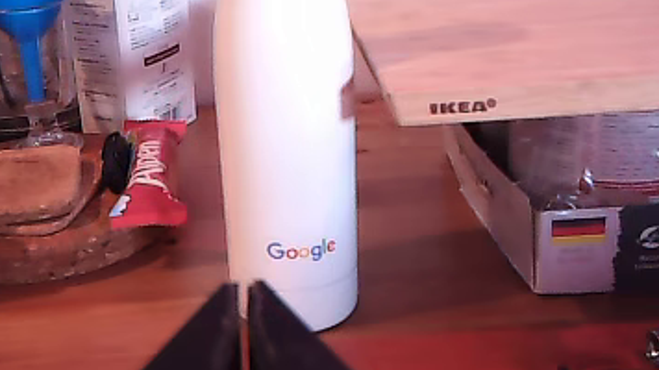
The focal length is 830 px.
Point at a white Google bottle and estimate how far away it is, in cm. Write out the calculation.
Pixel: (289, 61)
Edges: (213, 66), (352, 61)
Size in pixels = sqrt((352 - 213)^2 + (66 - 61)^2) = 139 px
Physical size: about 6.4 cm
Distance from the camera = focal length * physical size / size in pixels = 830 * 6.4 / 139 = 38.2 cm
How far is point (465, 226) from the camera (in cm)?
54.9
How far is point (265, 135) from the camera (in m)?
0.388
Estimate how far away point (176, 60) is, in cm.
68.6
